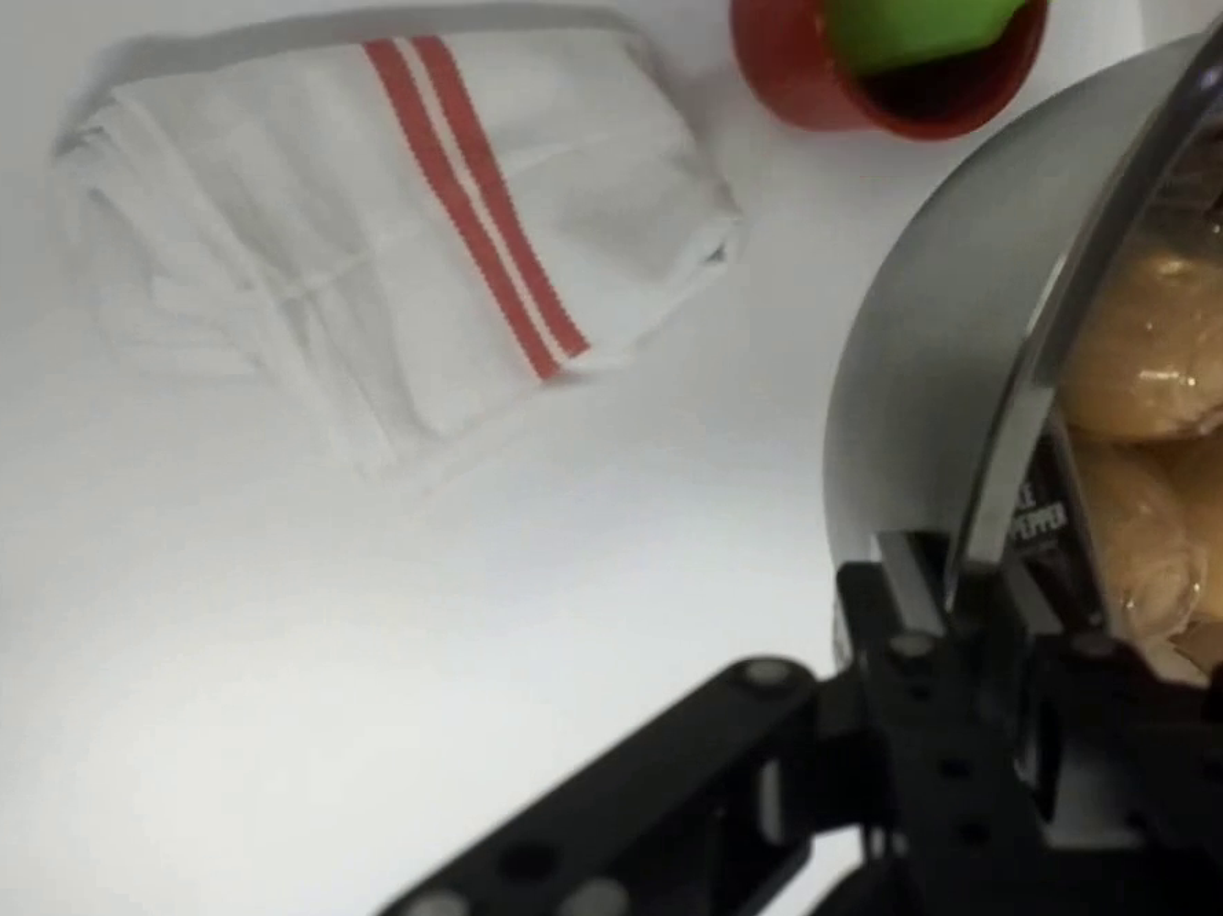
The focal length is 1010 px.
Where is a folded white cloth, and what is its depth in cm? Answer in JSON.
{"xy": [337, 248], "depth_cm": 32.4}
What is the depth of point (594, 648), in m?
0.415
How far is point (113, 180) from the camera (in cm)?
29.7
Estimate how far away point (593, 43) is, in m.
0.347
